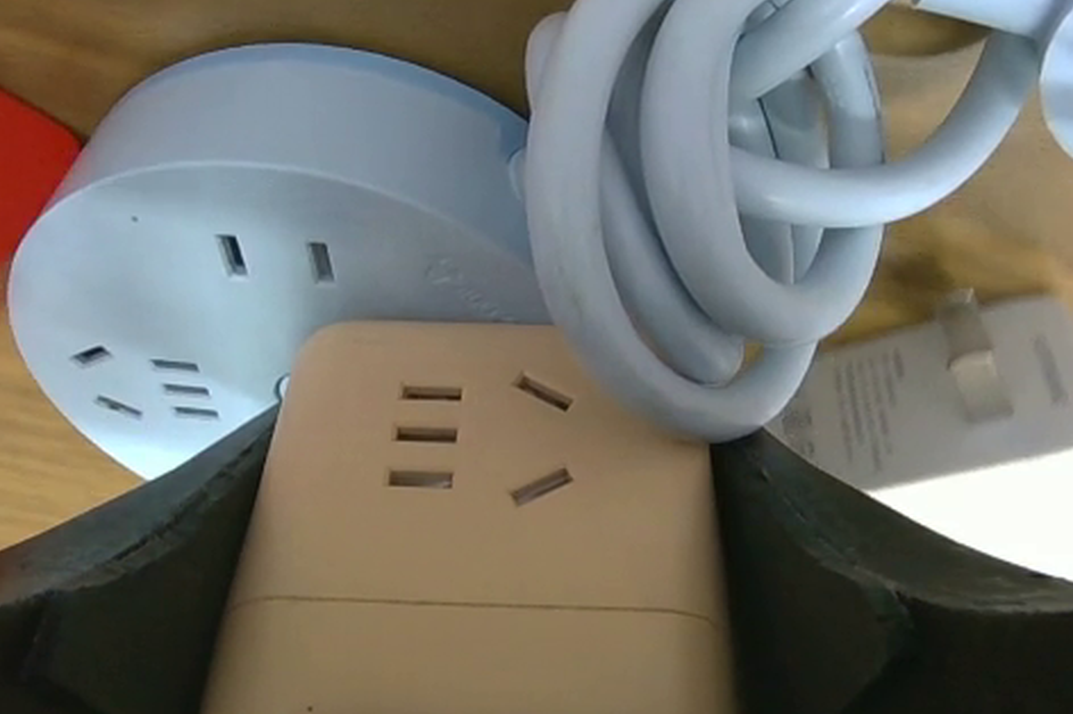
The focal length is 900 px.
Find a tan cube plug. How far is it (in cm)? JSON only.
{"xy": [473, 635], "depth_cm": 8.7}
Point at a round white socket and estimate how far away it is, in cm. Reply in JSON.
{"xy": [267, 196], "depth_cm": 11.6}
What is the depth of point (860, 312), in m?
0.162
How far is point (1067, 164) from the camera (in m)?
0.135
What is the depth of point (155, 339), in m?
0.139
